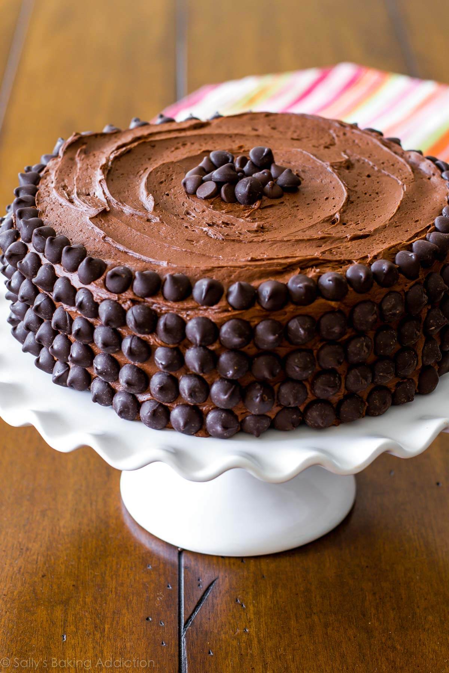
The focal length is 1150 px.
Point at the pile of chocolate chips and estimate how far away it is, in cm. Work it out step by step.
Location: (241, 178)
Edge pixels: (184, 178), (298, 176)
Size in pixels = sqrt((298 - 184)^2 + (178 - 176)^2) = 114 px
Physical size ≈ 5.7 cm
Distance = focal length * physical size / size in pixels = 1150 * 5.7 / 114 = 57.5 cm
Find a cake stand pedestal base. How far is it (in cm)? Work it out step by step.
Location: (237, 509)
Edge pixels: (126, 507), (350, 509)
Size in pixels = sqrt((350 - 126)^2 + (509 - 507)^2) = 224 px
Physical size ≈ 11.8 cm
Distance = focal length * physical size / size in pixels = 1150 * 11.8 / 224 = 60.6 cm
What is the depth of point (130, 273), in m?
0.516
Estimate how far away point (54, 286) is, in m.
0.534
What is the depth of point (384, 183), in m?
0.589
